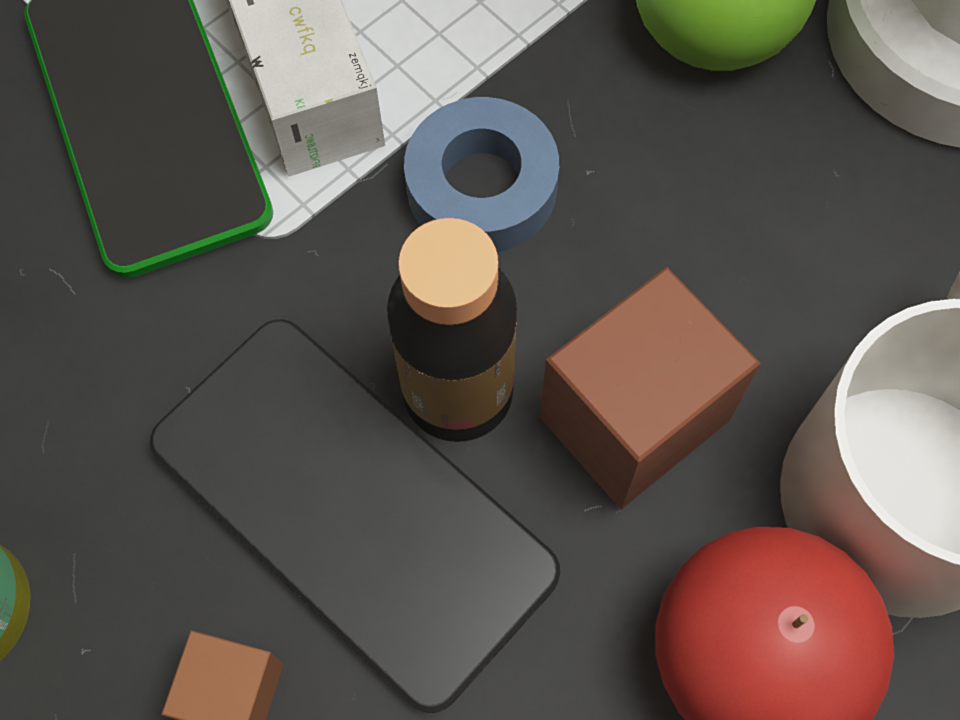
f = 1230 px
1. Can you estimate how far the bottle located at (453, 331) is from the block located at (644, 386)? No need to be exact.
approximately 7cm
2. Which is the more distant of the phone located at (357, 513) and the bottle located at (453, 331)?
the phone
3. What's the depth to the spot at (890, 526)? No need to be exact.
approximately 37cm
4. Can you tell me whether the spot at (822, 659) or the spot at (876, 57) is closer to the camera?
the spot at (822, 659)
5. whats closer to the camera the spot at (339, 265) or the block located at (644, 386)
the block located at (644, 386)
6. Where along the depth axis is the spot at (597, 541), counting from the camera? No need to be exact.
approximately 45cm
7. From the camera, how far is the spot at (599, 166)? No need to be exact.
approximately 51cm
